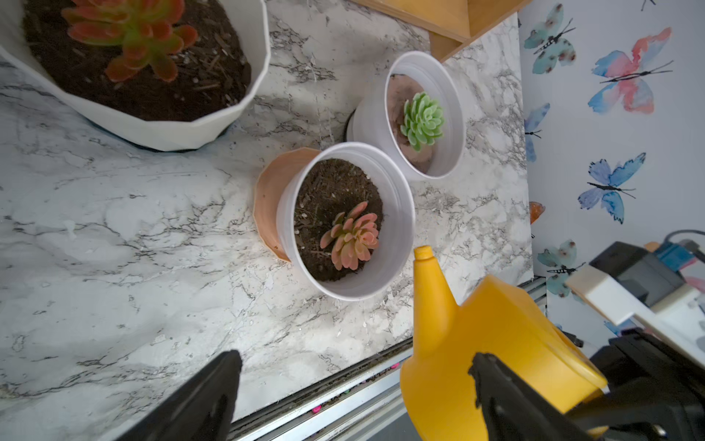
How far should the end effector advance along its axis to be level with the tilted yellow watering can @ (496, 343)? 5.9 centimeters
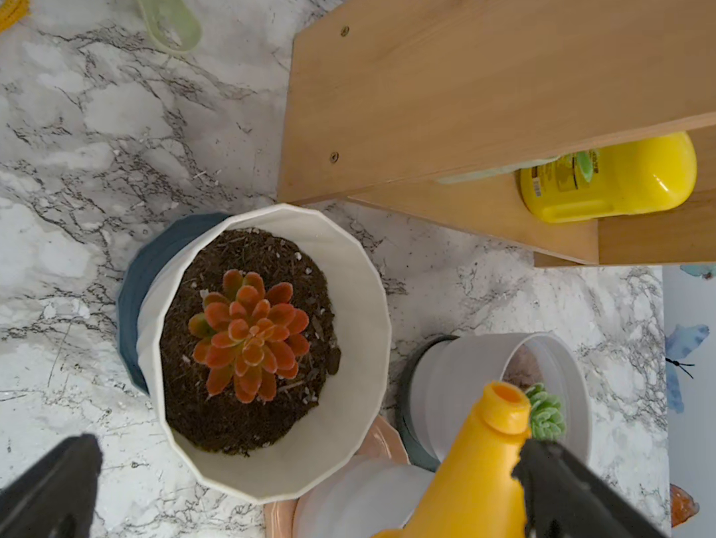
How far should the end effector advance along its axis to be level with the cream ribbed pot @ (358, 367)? 14.6 centimeters
